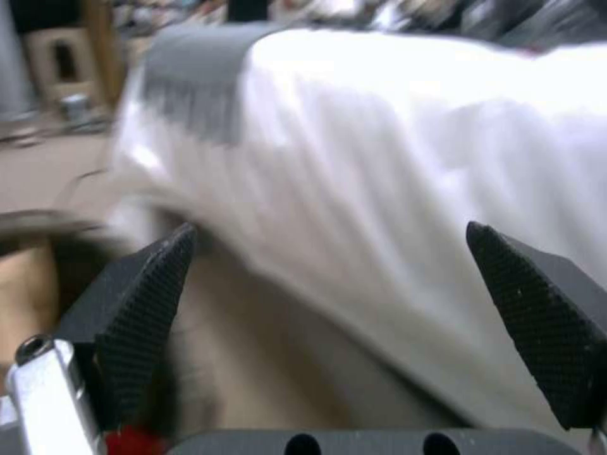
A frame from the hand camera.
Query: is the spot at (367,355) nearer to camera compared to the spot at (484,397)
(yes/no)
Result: No.
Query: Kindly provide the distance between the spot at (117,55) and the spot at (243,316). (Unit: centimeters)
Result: 225.5 cm.
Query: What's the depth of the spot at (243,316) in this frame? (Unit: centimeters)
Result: 85.5 cm.
